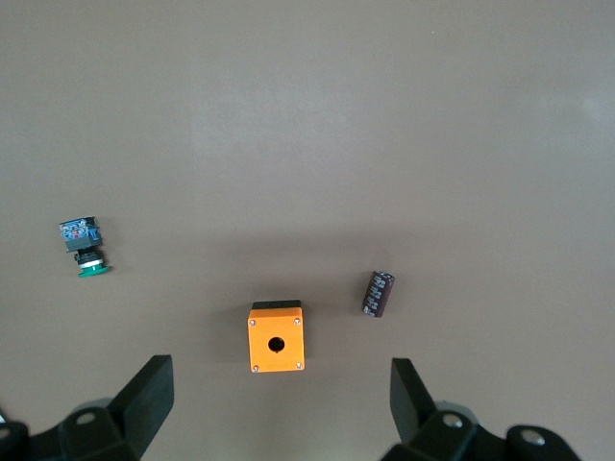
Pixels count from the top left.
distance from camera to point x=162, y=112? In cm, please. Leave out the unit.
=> 49.7
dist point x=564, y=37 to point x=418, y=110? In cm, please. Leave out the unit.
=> 22.2
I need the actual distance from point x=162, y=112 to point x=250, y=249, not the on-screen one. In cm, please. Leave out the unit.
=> 21.9
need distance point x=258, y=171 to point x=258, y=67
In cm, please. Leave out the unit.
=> 13.7
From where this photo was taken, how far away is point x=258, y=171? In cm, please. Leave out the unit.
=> 51.6
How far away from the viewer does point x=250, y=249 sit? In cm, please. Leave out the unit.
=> 53.4
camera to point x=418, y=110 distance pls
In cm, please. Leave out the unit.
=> 51.2
